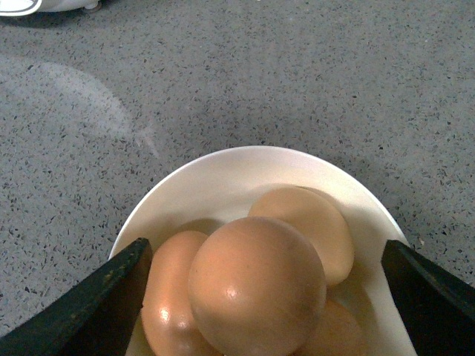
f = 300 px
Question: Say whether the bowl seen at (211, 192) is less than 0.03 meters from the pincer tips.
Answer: nope

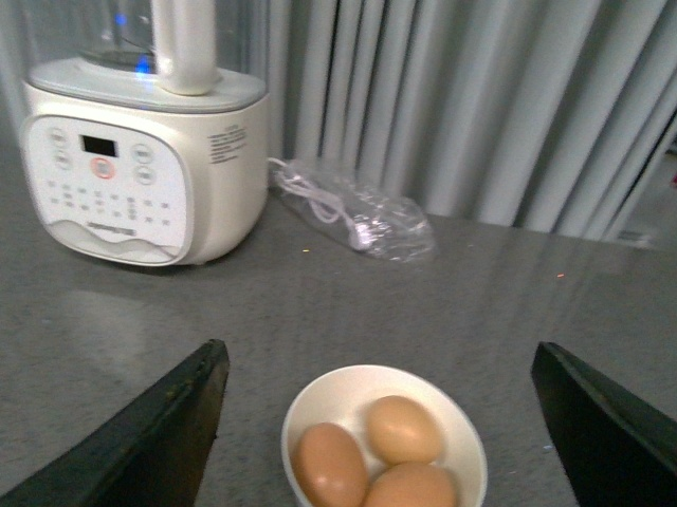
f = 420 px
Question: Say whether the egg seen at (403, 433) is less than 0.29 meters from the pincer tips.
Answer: yep

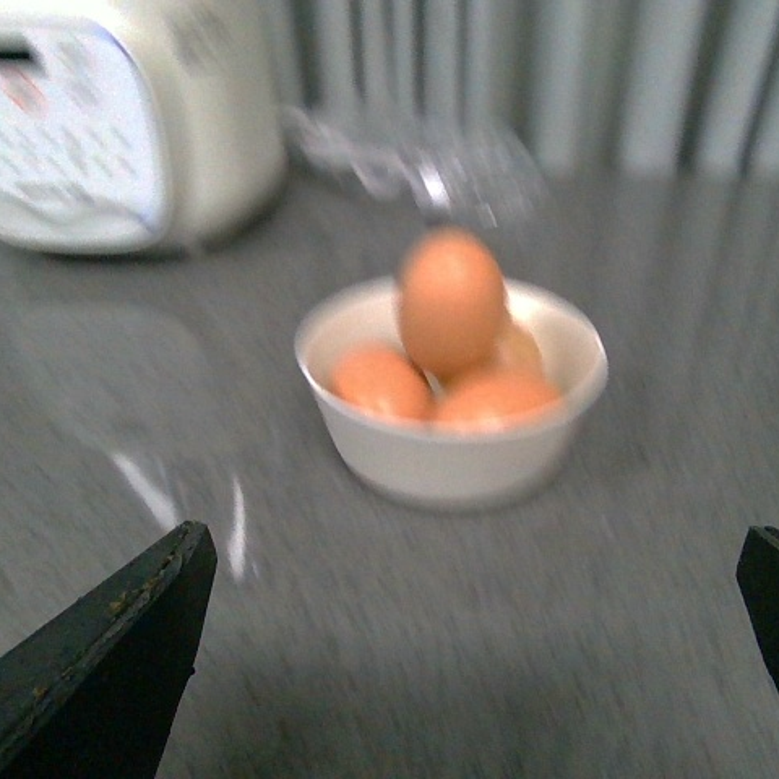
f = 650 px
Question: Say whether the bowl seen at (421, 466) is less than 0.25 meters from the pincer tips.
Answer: yep

